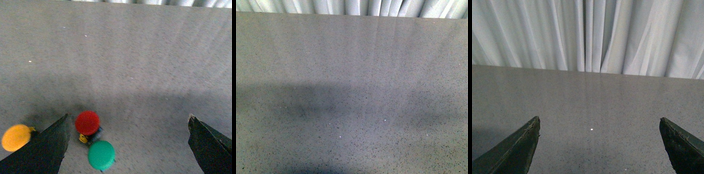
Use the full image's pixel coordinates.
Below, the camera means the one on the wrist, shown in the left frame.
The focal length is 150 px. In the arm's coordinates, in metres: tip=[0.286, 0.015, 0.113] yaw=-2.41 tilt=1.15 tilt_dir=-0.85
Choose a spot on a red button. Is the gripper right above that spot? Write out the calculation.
Red button: pixel (87, 123)
Going straight down, the gripper lands at: (115, 161)
Gap right in the picture ~ -0.043 m
Gap up in the picture ~ 0.039 m
Picture right, in the arm's axes = (cos(yaw), sin(yaw)) = (cos(-2.41), sin(-2.41)) = (-0.744, -0.668)
Picture up, in the arm's axes = (-sin(yaw), cos(yaw)) = (0.668, -0.744)
Move = gap right * picture right + gap up * picture up = -0.043 * (-0.744, -0.668) + 0.039 * (0.668, -0.744) = (0.058, 0.000) m
Goal = tip + move = (0.286, 0.015) + (0.058, 0.000) = (0.344, 0.015) m
Length of the move = sqrt(0.058**2 + 0.000**2) = 0.058 m
Lined up (within 0.02 m)? 0.058 >= 0.02, so no
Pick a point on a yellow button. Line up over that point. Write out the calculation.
Yellow button: pixel (16, 137)
Going straight down, the gripper lands at: (115, 161)
Gap right in the picture ~ -0.141 m
Gap up in the picture ~ 0.019 m
Picture right, in the arm's axes = (cos(yaw), sin(yaw)) = (cos(-2.41), sin(-2.41)) = (-0.744, -0.668)
Picture up, in the arm's axes = (-sin(yaw), cos(yaw)) = (0.668, -0.744)
Move = gap right * picture right + gap up * picture up = -0.141 * (-0.744, -0.668) + 0.019 * (0.668, -0.744) = (0.118, 0.080) m
Goal = tip + move = (0.286, 0.015) + (0.118, 0.080) = (0.404, 0.095) m
Length of the move = sqrt(0.118**2 + 0.080**2) = 0.143 m
Lined up to begin with (within 0.02 m)? 0.143 >= 0.02, so no
